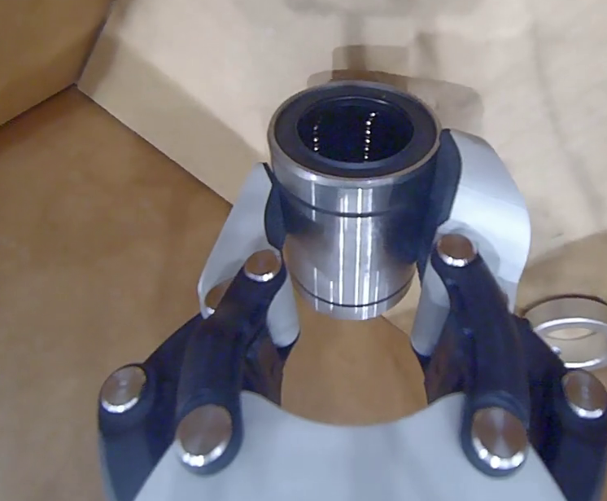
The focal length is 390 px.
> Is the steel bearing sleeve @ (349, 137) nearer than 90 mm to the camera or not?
no
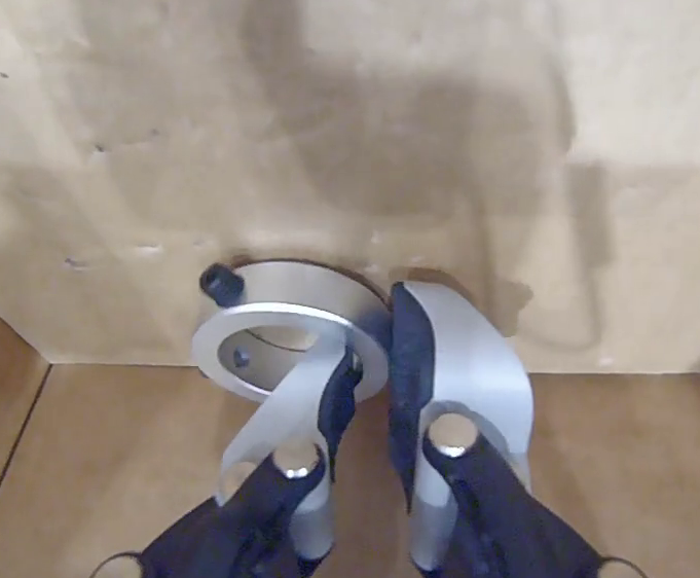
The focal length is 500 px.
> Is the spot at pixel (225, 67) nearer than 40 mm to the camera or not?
no
